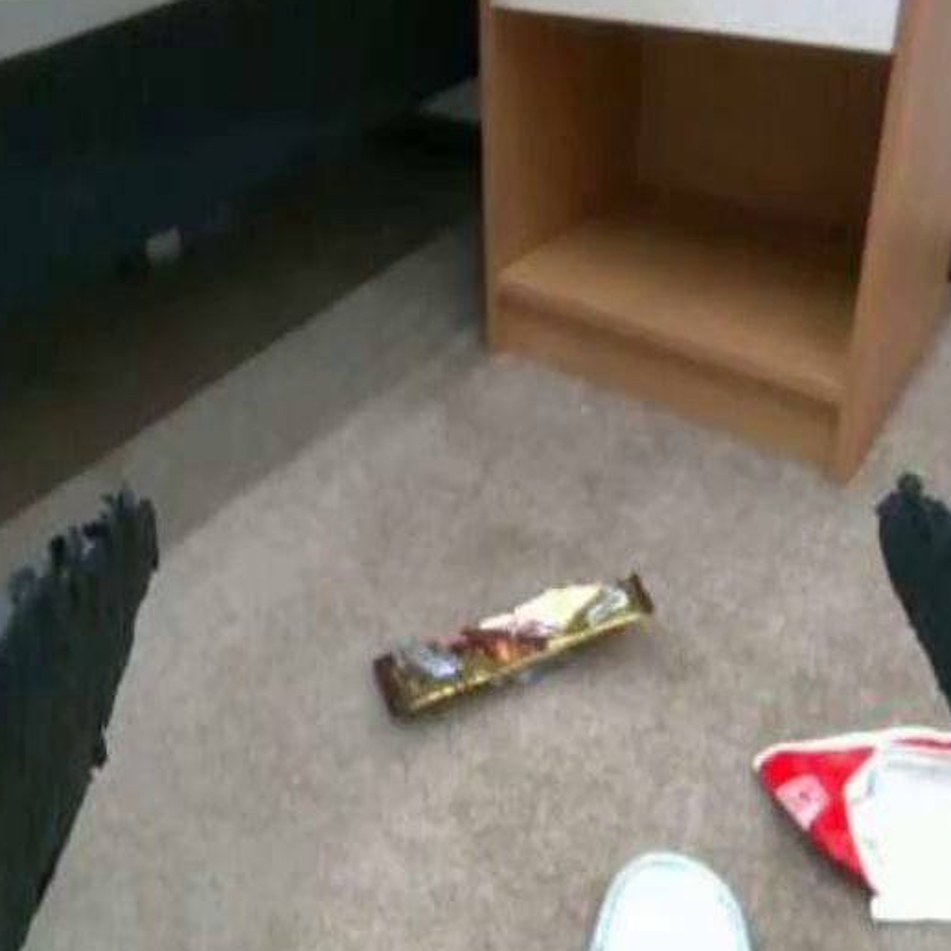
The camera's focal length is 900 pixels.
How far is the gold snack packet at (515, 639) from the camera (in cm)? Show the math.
Physical size ≈ 19.6 cm
Edge pixels: (381, 690), (645, 592)
Size in the image = √((645 - 381)² + (690 - 592)²) = 282 px
Distance = focal length × physical size / size in the image = 900 × 19.6 / 282 = 62.6 cm
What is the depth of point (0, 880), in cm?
8.5
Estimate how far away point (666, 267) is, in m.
0.938
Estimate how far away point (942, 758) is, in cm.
51.1
